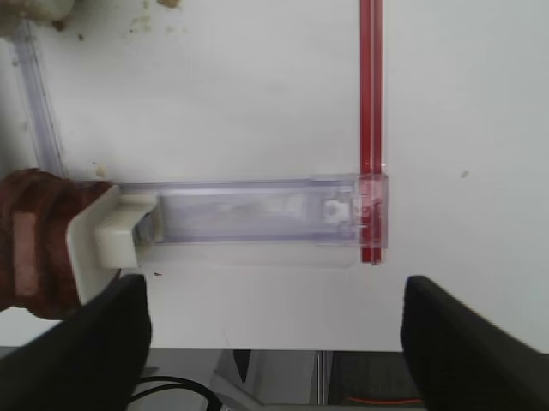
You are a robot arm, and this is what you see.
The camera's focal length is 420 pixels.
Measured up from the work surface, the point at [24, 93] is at 0.000 m.
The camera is 0.203 m above the work surface.
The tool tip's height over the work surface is 0.101 m.
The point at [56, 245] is 0.055 m above the work surface.
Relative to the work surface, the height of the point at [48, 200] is 0.045 m.
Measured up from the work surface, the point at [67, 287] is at 0.057 m.
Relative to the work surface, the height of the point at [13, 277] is 0.062 m.
